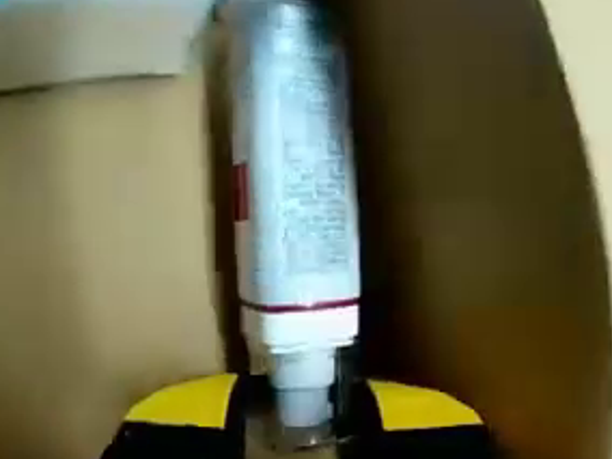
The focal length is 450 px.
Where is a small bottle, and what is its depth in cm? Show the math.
Pixel: (289, 115)
Opposite edges: (235, 221), (355, 216)
Apparent span = sqrt((355 - 235)^2 + (221 - 216)^2) = 120 px
True span ≈ 2.9 cm
Depth = focal length * true span / apparent span = 450 * 2.9 / 120 = 10.9 cm
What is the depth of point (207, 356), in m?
0.120
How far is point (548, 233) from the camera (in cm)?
7.1
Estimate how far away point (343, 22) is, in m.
0.117
